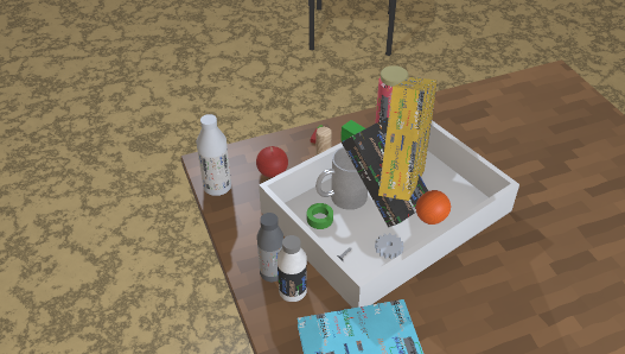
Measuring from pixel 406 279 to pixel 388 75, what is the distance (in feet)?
1.447

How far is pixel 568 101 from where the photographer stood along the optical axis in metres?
1.604

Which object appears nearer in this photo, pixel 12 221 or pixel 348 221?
pixel 348 221

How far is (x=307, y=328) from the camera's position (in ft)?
3.719

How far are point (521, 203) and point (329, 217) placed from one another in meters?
0.395

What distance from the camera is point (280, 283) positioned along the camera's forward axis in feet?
3.857

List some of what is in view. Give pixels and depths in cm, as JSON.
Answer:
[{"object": "book", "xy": [359, 346], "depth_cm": 110.9}, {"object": "mug", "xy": [344, 183], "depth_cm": 130.1}, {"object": "bottle", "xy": [214, 157], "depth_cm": 130.8}]

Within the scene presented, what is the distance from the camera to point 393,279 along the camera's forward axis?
1.189 m

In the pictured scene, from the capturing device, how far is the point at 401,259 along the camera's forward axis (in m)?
1.168

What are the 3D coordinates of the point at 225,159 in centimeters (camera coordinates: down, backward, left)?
(-3.3, -133.3, 16.8)

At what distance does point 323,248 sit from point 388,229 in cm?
18.1

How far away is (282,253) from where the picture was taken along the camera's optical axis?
113.1 centimetres

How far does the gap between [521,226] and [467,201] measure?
0.115 m

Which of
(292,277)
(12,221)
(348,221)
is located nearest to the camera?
(292,277)

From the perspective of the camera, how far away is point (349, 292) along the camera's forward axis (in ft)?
3.841

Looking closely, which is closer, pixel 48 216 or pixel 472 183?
pixel 472 183

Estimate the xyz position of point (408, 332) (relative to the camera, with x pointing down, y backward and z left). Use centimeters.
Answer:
(25.7, -112.8, -16.0)

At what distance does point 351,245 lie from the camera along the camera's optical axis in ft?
4.212
